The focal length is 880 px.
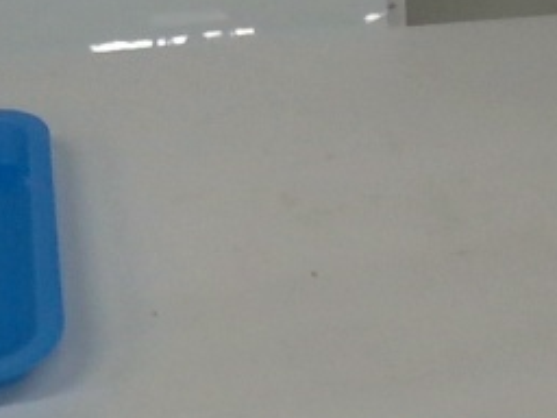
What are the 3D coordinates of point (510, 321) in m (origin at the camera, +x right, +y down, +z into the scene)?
(0.140, 0.068, 0.520)

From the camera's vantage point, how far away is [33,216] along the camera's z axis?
0.540 metres

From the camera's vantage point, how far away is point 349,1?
838 mm

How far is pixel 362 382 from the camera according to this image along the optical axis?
18.82 inches

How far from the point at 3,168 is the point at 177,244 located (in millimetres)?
139

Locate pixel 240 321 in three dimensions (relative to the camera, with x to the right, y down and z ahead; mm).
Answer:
(-22, 66, 516)

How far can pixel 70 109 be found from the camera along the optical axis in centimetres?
69.6

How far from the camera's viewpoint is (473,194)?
0.623 metres

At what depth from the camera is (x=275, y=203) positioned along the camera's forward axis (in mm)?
610

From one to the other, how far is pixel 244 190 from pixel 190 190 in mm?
37

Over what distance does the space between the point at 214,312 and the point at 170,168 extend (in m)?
0.150

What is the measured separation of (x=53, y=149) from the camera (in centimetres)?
65.3

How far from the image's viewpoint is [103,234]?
57.6cm

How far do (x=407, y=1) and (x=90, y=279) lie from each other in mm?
474

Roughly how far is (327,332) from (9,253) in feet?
0.656

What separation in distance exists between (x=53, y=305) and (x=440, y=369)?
0.699 ft

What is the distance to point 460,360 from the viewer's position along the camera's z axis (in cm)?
49.3

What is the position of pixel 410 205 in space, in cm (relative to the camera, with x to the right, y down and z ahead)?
(9.1, -0.2, 61.2)
